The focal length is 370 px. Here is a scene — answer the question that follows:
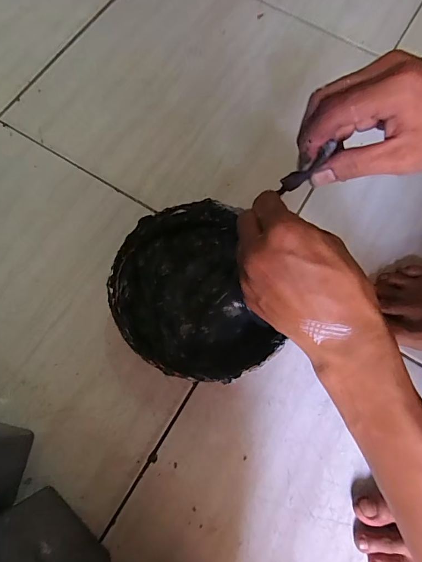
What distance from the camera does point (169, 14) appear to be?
0.59 metres

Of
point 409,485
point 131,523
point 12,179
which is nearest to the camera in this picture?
point 409,485

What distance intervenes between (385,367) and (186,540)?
257mm

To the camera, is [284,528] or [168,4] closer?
[284,528]

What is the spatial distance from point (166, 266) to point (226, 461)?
0.21 metres

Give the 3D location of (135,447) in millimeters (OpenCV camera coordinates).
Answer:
(-80, 174, 356)

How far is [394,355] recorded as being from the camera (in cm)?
23.9

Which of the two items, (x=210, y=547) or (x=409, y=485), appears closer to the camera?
(x=409, y=485)

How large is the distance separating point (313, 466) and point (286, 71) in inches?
20.19

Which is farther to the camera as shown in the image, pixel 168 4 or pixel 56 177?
pixel 168 4

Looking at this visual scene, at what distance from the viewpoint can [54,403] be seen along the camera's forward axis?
1.184 feet

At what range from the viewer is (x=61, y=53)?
53.5cm

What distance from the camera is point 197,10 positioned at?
59.7cm

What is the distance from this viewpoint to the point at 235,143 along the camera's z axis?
51.5 cm

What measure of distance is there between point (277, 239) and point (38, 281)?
0.953 feet

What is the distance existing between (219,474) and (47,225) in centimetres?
34.2

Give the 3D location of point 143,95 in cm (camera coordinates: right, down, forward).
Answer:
(-10.1, -25.4, 52.9)

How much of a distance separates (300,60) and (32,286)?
1.566ft

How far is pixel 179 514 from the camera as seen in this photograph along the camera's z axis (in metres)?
0.34

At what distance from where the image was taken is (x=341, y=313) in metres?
0.25

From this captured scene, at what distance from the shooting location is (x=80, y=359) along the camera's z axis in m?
0.38

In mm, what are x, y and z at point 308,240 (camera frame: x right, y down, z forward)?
(60, -24, 250)

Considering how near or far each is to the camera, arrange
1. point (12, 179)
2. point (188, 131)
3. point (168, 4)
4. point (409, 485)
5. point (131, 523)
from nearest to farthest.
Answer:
1. point (409, 485)
2. point (131, 523)
3. point (12, 179)
4. point (188, 131)
5. point (168, 4)
